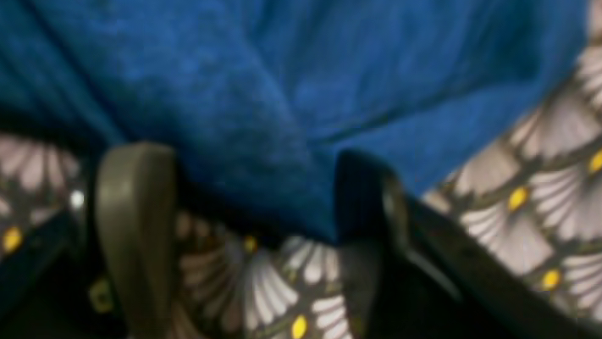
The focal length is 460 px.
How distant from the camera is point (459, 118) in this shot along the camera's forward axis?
143 millimetres

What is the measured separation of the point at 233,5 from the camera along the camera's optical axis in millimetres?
128

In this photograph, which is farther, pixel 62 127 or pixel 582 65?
pixel 582 65

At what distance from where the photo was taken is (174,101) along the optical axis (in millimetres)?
113

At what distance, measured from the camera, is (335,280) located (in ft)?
0.424

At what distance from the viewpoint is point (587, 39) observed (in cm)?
16.0

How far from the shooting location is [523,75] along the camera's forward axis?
149mm

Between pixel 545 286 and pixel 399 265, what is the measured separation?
9.1cm

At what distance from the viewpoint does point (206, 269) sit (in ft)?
0.388

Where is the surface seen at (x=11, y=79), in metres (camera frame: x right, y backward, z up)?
(-0.068, -0.105, 0.021)

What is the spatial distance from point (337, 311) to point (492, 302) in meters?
0.067

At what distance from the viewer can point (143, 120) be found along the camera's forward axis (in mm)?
113

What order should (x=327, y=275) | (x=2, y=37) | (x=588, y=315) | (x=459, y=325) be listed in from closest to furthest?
(x=459, y=325) < (x=2, y=37) < (x=327, y=275) < (x=588, y=315)

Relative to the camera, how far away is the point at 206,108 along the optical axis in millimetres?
115

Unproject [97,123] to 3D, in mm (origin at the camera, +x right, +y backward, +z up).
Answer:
(-51, -112, 11)

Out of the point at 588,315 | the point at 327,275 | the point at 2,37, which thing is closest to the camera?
the point at 2,37

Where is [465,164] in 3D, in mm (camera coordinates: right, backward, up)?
(48, -145, 1)

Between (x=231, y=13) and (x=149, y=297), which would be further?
(x=231, y=13)

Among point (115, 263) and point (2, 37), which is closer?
point (115, 263)

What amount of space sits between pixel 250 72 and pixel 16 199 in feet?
0.214

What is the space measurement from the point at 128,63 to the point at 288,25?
45mm

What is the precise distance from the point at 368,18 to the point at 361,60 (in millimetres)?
12
